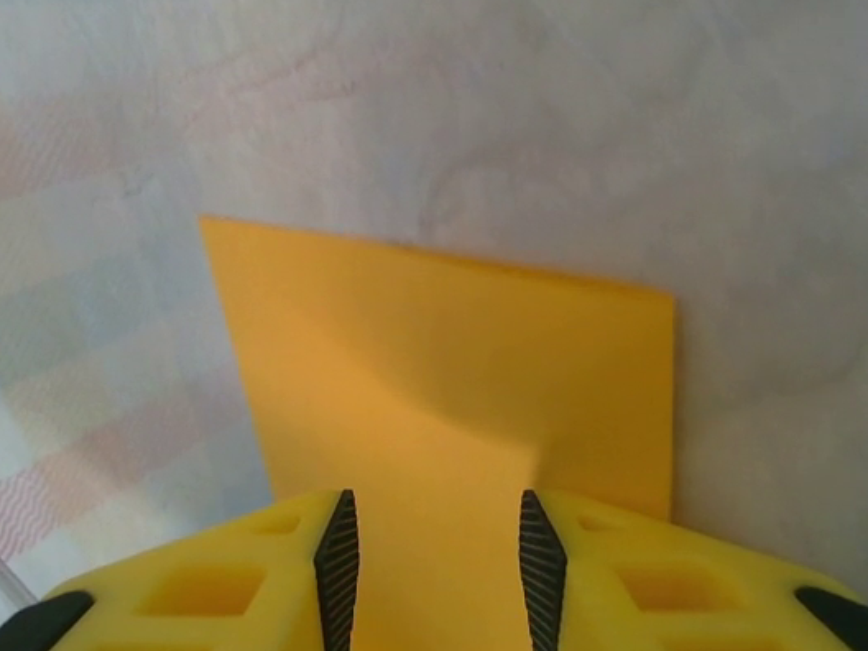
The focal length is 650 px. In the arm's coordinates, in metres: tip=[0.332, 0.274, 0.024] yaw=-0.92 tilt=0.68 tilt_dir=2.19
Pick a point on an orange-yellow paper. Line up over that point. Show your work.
Orange-yellow paper: at (433, 383)
Going straight down, the gripper lands at: (487, 474)
Offset right in the image ≈ -0.010 m
Offset up in the image ≈ 0.014 m
Image right, in the arm's axes = (cos(yaw), sin(yaw)) = (cos(-0.92), sin(-0.92)) = (0.606, -0.796)
Image up, in the arm's axes = (-sin(yaw), cos(yaw)) = (0.796, 0.606)
Move = offset right × image right + offset up × image up = -0.010 × (0.606, -0.796) + 0.014 × (0.796, 0.606) = (0.005, 0.016) m
Target = tip + move = (0.332, 0.274) + (0.005, 0.016) = (0.337, 0.290) m
Distance to move = √(0.005² + 0.016²) = 0.017 m
Lined up already (within 0.02 m)? 0.017 < 0.02, so yes
